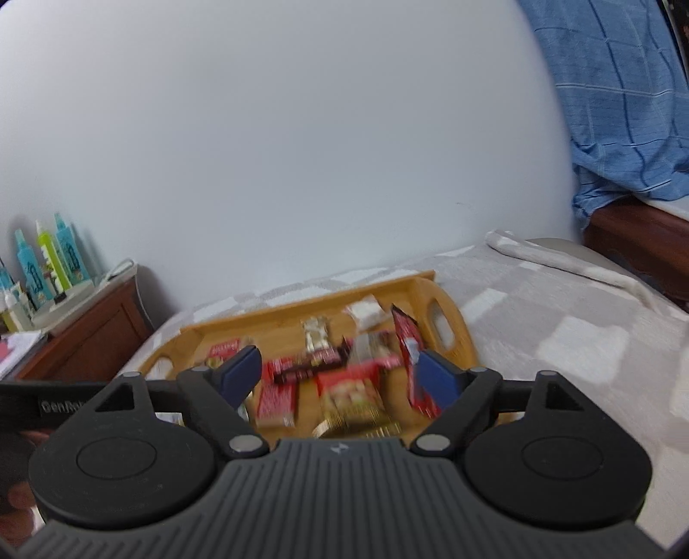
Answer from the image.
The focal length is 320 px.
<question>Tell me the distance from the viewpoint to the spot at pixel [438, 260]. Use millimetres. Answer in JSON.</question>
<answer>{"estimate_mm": 541}</answer>
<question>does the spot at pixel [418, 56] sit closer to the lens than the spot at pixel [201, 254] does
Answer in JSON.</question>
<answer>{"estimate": true}</answer>
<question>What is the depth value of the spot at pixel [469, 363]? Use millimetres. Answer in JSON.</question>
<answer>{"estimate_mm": 220}</answer>
